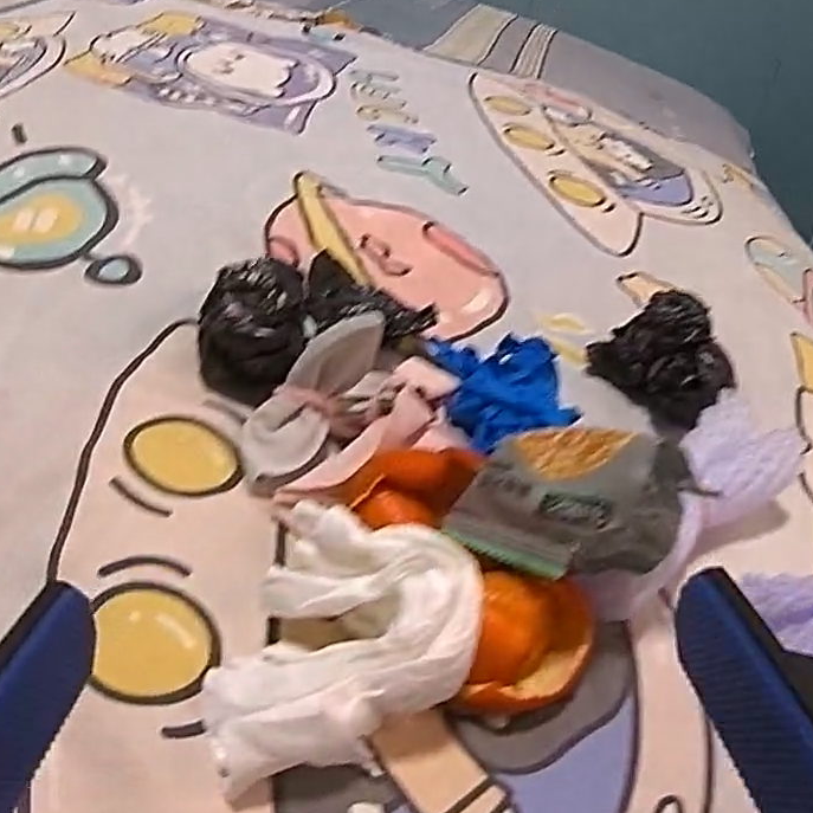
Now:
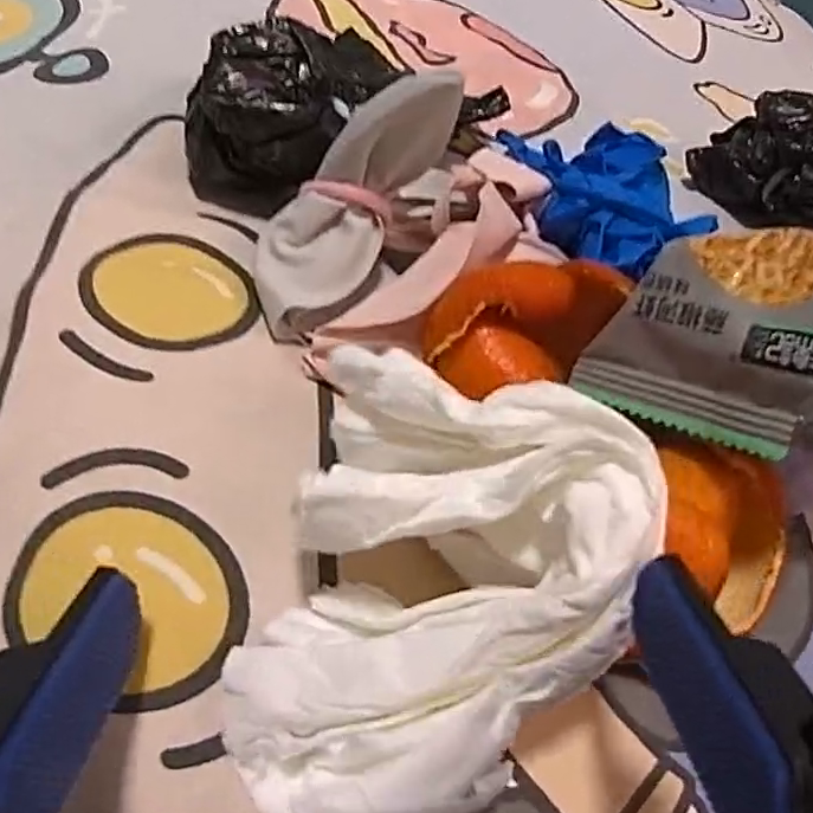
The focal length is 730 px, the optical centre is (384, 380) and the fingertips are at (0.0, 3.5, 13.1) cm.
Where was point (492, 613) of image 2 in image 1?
[355, 648]
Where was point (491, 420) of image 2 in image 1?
[376, 544]
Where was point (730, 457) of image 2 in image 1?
[537, 578]
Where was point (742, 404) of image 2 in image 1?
[539, 543]
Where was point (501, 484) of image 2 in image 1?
[375, 579]
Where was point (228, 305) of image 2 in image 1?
[222, 469]
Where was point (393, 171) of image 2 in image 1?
[337, 380]
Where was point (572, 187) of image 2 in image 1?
[473, 387]
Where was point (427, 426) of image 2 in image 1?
[345, 550]
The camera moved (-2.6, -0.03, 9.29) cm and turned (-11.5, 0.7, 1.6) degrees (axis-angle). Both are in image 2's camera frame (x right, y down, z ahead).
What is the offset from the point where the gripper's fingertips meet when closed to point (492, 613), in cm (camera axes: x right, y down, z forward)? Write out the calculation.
Same point in image 1: (355, 648)
Lens distortion: small
With the camera's turn undone = (355, 648) rotated by (11.5, -0.7, -1.6) degrees = (353, 492)
Disparity in x = 353 - 492 = -139 px
Pixels from centre = 353 - 384 = -31 px
Depth = (focal length * move right - pixels from centre * move ahead) / disparity = (730 * (-2.6) - (-31) * 9.29) / (-139) = (-1898 - (-287.99)) / (-139) = -1610.01 / (-139) = 11.6 cm
Right of the camera ~ 1.8 cm
Down from the camera ~ 3.9 cm
From the fingertips = (right, down, depth) - fingertips = (1.8, 3.9, 11.6) - (0.0, 3.5, 13.1) = (1.8, 0.4, -1.5) cm
Between the fingers? yes
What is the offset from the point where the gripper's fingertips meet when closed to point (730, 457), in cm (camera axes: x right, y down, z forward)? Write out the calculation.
Same point in image 1: (537, 578)
Lens distortion: too large to triangulate
Depth ~ 14.7 cm
Right of the camera ~ 7.6 cm
Down from the camera ~ 1.7 cm
From the fingertips = (right, down, depth) - fingertips = (7.6, 1.7, 14.7) - (0.0, 3.5, 13.1) = (7.6, -1.8, 1.6) cm
Between the fingers? no
